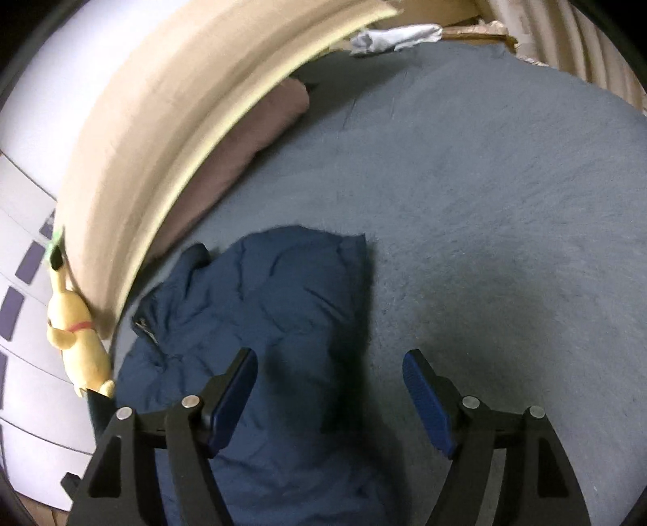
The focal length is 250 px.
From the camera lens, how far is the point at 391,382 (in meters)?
0.13

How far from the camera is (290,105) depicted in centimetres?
33.1

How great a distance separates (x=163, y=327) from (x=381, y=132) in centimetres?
35.0

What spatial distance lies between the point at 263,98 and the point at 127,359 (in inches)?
18.91

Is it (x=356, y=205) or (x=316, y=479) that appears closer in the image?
(x=316, y=479)

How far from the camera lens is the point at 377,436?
0.384 feet

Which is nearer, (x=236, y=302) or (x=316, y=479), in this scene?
(x=316, y=479)

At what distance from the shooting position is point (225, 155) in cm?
34.8

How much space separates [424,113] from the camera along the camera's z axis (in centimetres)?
22.0

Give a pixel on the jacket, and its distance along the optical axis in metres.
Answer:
[263, 323], 0.163 metres

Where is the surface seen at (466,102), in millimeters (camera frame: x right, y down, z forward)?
(162, -206, 195)

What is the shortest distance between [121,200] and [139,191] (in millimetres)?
45

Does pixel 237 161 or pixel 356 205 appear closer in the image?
pixel 356 205

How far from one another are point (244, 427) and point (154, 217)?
388mm

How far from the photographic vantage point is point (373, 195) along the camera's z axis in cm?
20.2

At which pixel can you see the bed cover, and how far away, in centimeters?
[485, 202], 14.2 centimeters

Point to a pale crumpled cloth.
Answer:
(392, 37)

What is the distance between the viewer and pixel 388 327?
145 mm

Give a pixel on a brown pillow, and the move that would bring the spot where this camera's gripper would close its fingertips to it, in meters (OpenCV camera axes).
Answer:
[242, 149], offset (-0.141, -0.256, 0.227)

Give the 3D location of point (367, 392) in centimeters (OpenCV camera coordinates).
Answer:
(2.4, 6.5, 13.3)

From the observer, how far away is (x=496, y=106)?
16.9 centimetres
